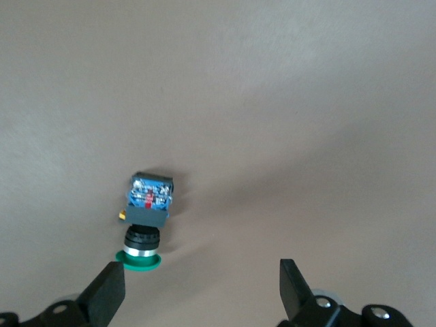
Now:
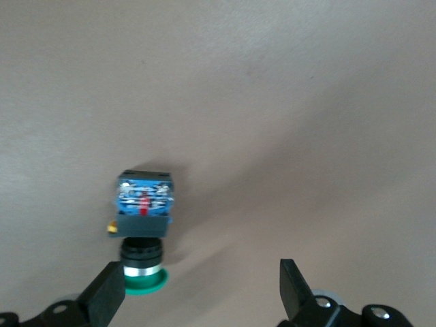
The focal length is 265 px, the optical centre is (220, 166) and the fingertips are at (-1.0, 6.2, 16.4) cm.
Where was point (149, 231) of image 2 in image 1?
[150, 221]
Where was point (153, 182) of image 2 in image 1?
[158, 183]
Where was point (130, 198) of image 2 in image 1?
[138, 193]
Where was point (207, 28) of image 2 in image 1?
[214, 68]
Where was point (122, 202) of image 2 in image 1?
[132, 196]
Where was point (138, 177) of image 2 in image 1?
[147, 178]
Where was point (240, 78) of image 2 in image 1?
[237, 108]
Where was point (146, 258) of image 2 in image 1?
[145, 242]
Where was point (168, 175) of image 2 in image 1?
[171, 179]
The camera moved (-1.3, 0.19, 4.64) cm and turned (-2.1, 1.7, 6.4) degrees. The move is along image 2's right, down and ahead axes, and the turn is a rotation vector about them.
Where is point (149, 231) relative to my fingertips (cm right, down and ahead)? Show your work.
Match in image 1: (150, 221)
Lens distortion: small
With the camera's turn undone = (150, 221) rotated by (2.1, -1.7, -6.4) degrees = (148, 219)
Parallax in y = 219 − 231 = -12 px
Pixels from centre = 219 − 166 = 53 px
Depth = (focal length × move down − pixels from centre × move ahead) / parallax = (265 × 0.19 − 53 × 4.64) / (-12) = (50.35 − 245.92) / (-12) = -195.57 / (-12) = 16.3 cm
Right of the camera = (x − centre x) × depth / focal length = (149 − 220) × 16.3 / 265 = -4.4 cm
Down from the camera = (y − centre y) × depth / focal length = (231 − 166) × 16.3 / 265 = 4.0 cm
From the fingertips = (right, down, depth) − fingertips = (-4.4, 4.0, 16.3) − (-1.0, 6.2, 16.4) = (-3.4, -2.2, -0.1) cm
Is that point where the fingertips would close? no
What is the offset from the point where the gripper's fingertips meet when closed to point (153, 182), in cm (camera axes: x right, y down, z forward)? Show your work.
Match in image 1: (158, 183)
Lens distortion: small
With the camera's turn undone = (158, 183) rotated by (2.1, -1.7, -6.4) degrees = (152, 181)
Parallax in x = 152 − 153 = -1 px, too small to triangulate
Depth ≈ 16.8 cm
Right of the camera = (x − centre x) × depth / focal length = (153 − 220) × 16.8 / 265 = -4.2 cm
Down from the camera = (y − centre y) × depth / focal length = (182 − 166) × 16.8 / 265 = 1.0 cm
From the fingertips = (right, down, depth) − fingertips = (-4.2, 1.0, 16.8) − (-1.0, 6.2, 16.4) = (-3.2, -5.2, 0.4) cm
Is that point where the fingertips would close? no
